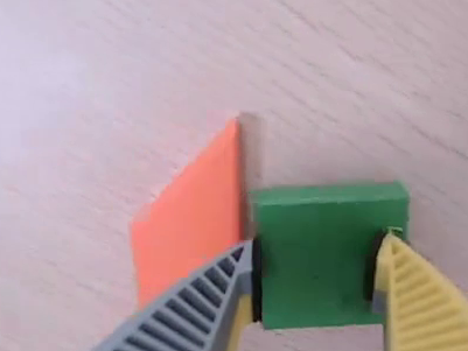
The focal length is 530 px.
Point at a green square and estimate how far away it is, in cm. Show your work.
Location: (316, 231)
Edge pixels: (329, 187), (335, 325)
Apparent span = √((335 − 329)² + (325 − 187)²) = 138 px
Physical span ≈ 3.3 cm
Distance from the camera = focal length × physical span ÷ apparent span = 530 × 3.3 ÷ 138 = 12.7 cm
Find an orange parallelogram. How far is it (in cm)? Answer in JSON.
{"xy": [189, 225], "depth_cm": 12.0}
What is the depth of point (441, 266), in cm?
13.0
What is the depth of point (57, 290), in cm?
13.1
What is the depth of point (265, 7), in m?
0.109
